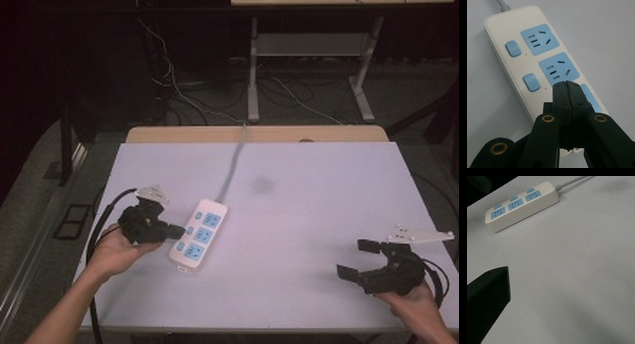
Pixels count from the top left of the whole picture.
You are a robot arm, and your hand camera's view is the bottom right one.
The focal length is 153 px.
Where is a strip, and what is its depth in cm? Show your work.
Position in the image: (521, 205)
Opposite edges: (485, 223), (556, 189)
Size in the image = √((556 - 485)² + (223 - 189)²) = 79 px
Real size ≈ 16.3 cm
Distance = focal length · real size / size in the image = 153 · 16.3 / 79 = 31.6 cm
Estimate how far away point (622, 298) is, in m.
0.162
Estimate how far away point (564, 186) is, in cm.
35.2
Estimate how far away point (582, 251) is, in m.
0.220
